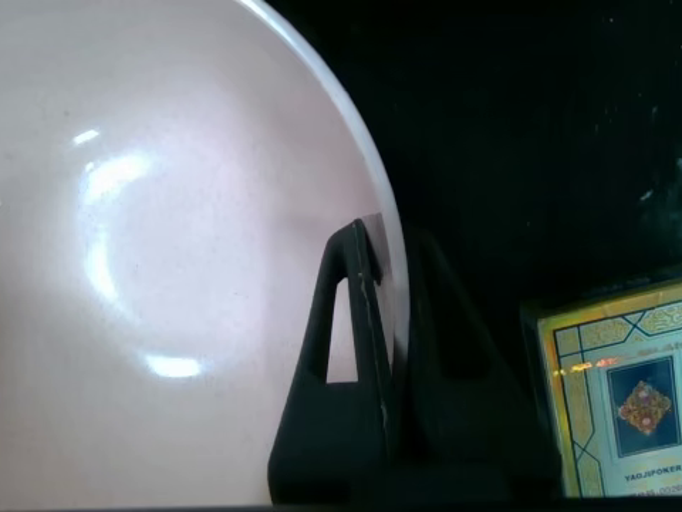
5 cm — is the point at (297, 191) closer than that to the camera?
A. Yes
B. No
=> B
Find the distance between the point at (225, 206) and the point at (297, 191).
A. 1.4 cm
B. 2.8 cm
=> B
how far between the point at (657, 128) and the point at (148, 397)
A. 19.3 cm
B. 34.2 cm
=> A
